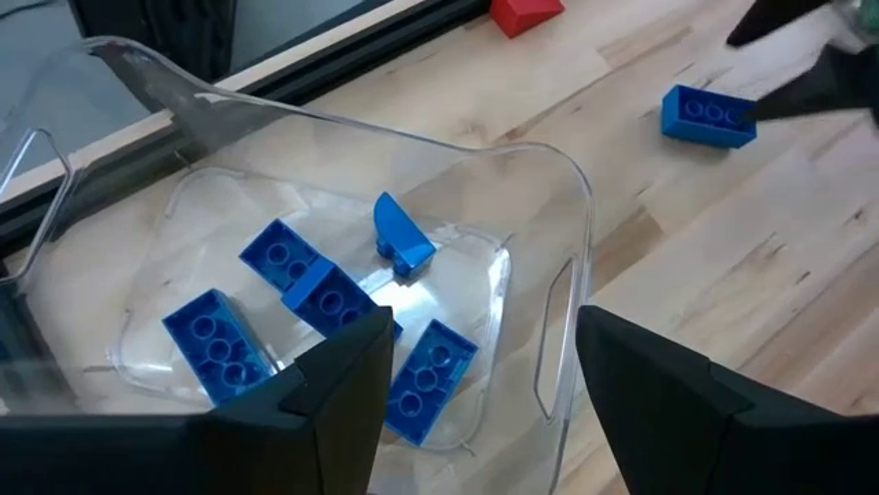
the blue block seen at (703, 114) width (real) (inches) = 1.5
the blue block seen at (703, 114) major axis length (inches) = 2.7
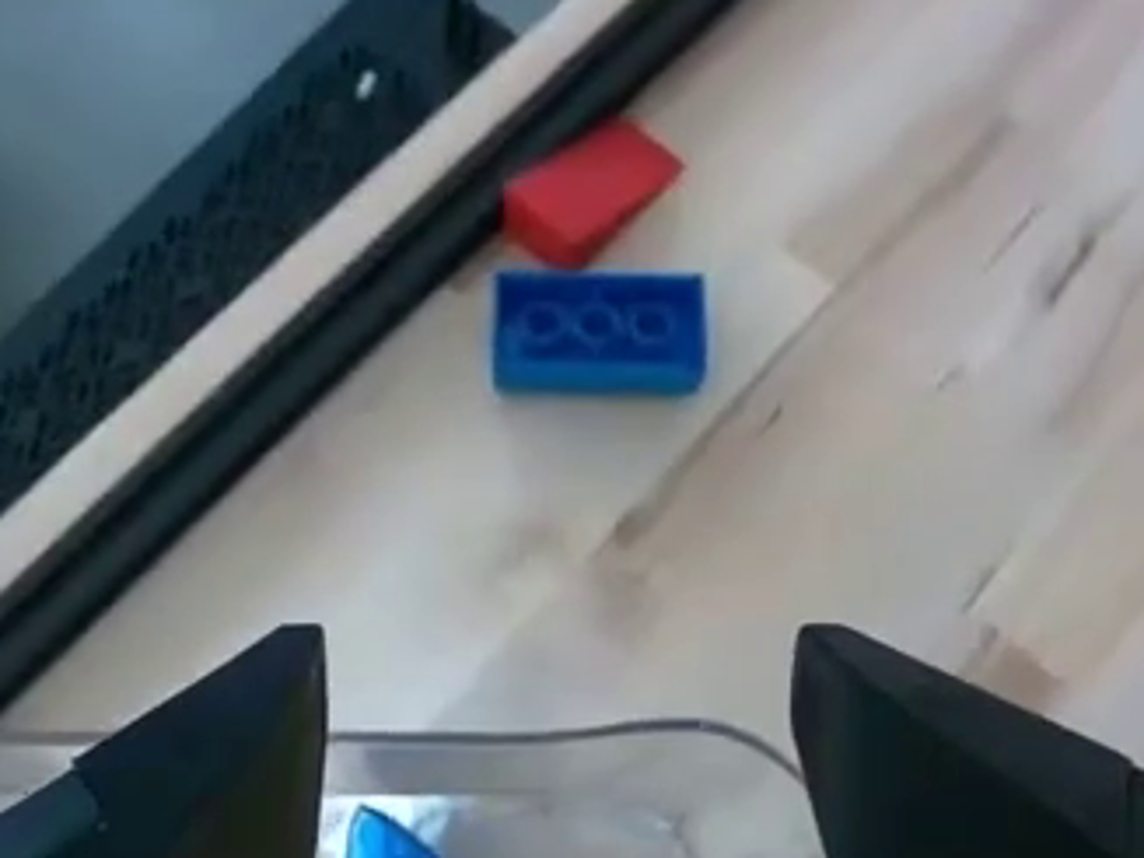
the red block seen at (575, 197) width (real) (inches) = 1.3
